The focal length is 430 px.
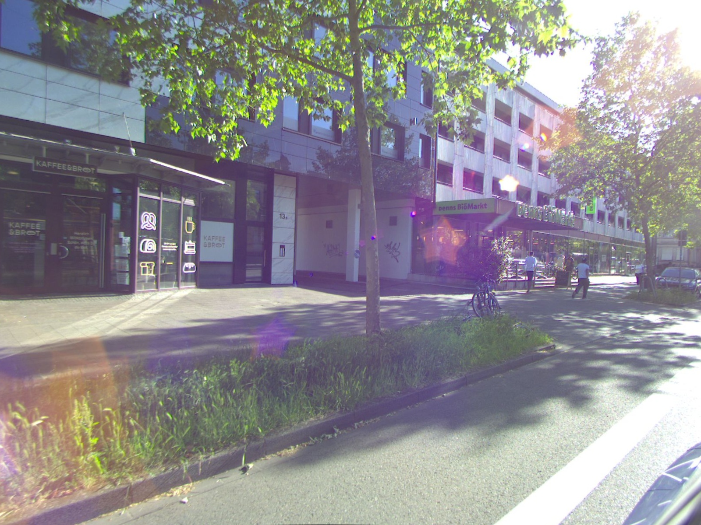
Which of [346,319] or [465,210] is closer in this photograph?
[346,319]

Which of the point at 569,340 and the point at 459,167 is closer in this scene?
the point at 569,340

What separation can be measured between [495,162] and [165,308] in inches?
1094

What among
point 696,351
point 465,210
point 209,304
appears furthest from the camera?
point 465,210

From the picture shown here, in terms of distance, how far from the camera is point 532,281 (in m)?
22.4

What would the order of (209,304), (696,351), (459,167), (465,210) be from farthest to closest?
(459,167) → (465,210) → (209,304) → (696,351)

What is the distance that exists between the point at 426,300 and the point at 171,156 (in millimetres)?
9294

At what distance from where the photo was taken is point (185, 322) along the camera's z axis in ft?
26.9

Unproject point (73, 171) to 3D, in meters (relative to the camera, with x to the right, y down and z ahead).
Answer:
(-6.43, -2.03, 9.73)

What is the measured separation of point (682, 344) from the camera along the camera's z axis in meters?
8.61

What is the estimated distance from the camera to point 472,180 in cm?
3238

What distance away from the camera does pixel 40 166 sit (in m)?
9.28

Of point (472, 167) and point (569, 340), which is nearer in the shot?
point (569, 340)

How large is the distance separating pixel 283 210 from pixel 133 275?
6.96 meters

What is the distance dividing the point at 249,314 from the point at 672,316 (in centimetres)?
1218

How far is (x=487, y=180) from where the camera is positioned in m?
31.1

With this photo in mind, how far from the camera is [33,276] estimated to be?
11185mm

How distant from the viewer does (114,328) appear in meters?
7.36

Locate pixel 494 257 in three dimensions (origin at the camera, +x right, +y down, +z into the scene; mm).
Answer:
(6425, -214, 19861)

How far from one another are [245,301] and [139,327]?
3908mm

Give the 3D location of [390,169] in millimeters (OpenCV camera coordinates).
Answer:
(1814, -4079, 19883)

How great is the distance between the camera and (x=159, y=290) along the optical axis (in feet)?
39.2

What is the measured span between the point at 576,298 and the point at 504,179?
1988cm
